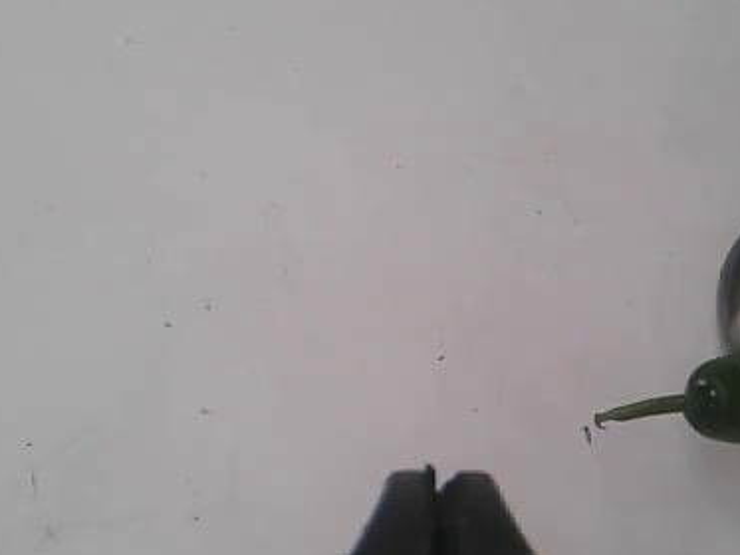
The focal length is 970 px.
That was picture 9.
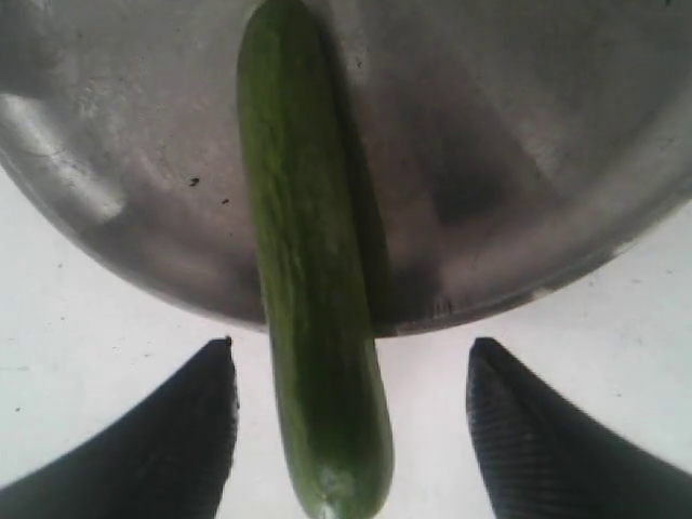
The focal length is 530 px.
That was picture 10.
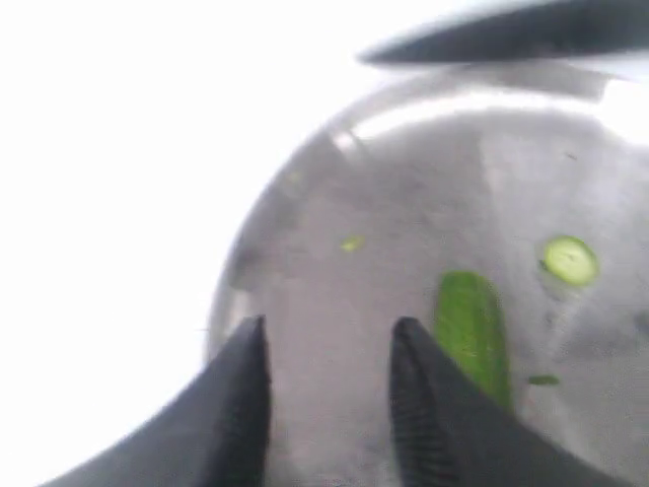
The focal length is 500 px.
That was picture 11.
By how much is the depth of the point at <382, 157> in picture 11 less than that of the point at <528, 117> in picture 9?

9.5 inches

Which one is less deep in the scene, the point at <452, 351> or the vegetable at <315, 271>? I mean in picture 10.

The vegetable at <315, 271>

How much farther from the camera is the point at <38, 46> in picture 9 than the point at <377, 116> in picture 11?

7.2 inches

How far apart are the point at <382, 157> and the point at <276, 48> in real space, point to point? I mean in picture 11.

3.7 inches

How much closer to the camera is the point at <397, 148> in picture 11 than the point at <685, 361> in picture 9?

4.6 inches

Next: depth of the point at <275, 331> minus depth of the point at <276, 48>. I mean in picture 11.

-2.5 inches

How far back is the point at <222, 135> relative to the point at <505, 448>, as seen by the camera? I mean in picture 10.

3.6 inches

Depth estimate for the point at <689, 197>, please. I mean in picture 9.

18.3 inches

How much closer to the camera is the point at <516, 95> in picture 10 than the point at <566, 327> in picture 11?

1.8 inches

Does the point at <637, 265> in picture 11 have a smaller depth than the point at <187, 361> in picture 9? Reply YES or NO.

YES

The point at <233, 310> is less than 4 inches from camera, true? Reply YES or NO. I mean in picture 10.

NO

